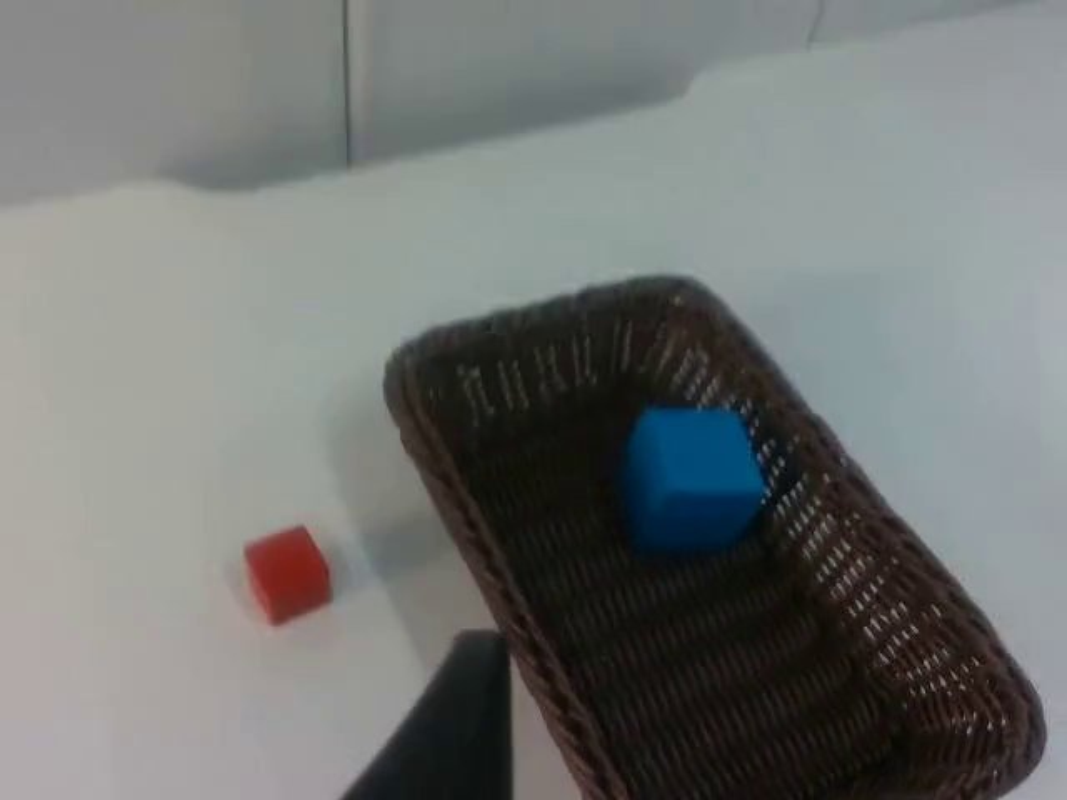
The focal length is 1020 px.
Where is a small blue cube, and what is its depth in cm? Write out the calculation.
Location: (691, 470)
Opposite edges: (692, 410), (692, 550)
Span in the image = 550 - 410 = 140 px
Physical span ≈ 6.7 cm
Depth = focal length · physical span / span in the image = 1020 · 6.7 / 140 = 48.8 cm
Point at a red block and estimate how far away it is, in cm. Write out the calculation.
Location: (287, 565)
Opposite edges: (271, 536), (304, 612)
Span in the image = √((304 - 271)² + (612 - 536)²) = 83 px
Physical span ≈ 3.8 cm
Depth = focal length · physical span / span in the image = 1020 · 3.8 / 83 = 46.7 cm
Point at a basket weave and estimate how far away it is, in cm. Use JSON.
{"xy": [806, 662], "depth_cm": 47.6}
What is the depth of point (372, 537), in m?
0.501
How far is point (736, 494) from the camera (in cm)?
46.3
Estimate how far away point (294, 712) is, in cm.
44.1
